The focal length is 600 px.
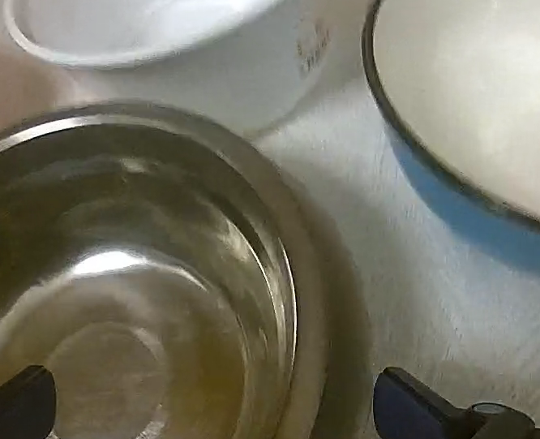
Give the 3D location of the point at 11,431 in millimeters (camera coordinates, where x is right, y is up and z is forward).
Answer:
(-45, -37, 96)

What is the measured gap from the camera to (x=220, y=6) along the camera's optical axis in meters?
0.300

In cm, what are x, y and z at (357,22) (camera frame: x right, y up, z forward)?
(4.2, 9.3, 27.5)

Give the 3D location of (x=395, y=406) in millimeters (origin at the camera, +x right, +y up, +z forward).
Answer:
(24, -36, 111)

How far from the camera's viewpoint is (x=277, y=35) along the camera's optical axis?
0.687 ft

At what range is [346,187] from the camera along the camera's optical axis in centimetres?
24.2

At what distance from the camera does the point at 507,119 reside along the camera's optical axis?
23.2 cm

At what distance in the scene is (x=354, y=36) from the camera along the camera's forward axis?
0.891 feet

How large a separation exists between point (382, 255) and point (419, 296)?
22 mm

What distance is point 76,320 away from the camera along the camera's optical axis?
0.186m

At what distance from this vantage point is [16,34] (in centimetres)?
21.5

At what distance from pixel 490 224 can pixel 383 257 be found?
0.276 ft

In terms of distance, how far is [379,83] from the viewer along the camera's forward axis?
166 millimetres

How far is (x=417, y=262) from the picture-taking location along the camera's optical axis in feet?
0.727
